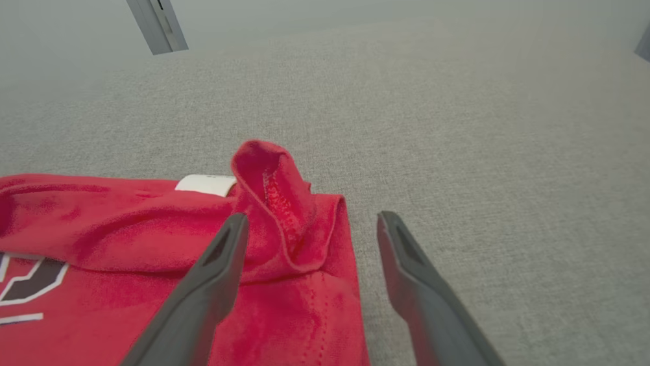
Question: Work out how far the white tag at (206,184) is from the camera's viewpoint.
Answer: Roughly 15.0 cm.

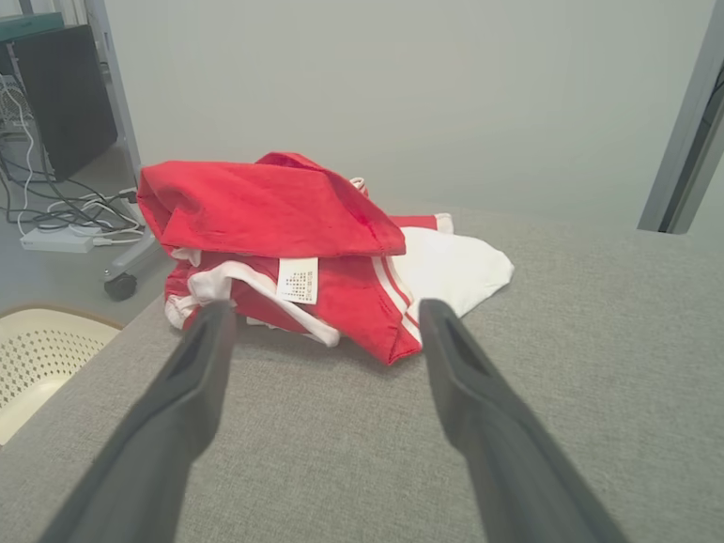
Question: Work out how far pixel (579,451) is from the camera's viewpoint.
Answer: Roughly 24.0 cm.

